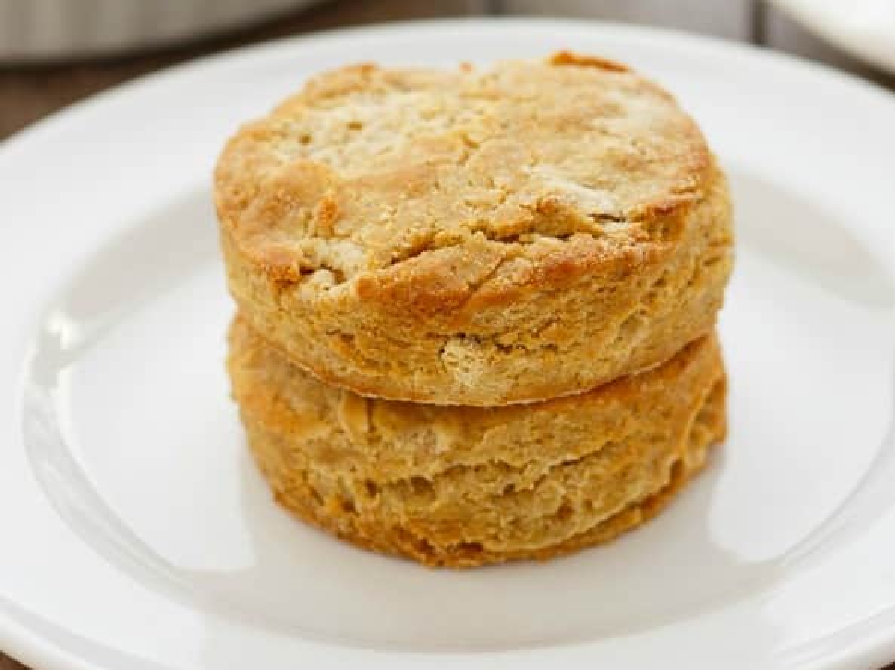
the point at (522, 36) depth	51 cm
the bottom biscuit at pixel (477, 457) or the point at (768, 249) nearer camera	the bottom biscuit at pixel (477, 457)
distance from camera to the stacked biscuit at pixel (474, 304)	40 cm
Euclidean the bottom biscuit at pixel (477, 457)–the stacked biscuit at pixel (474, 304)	2 cm
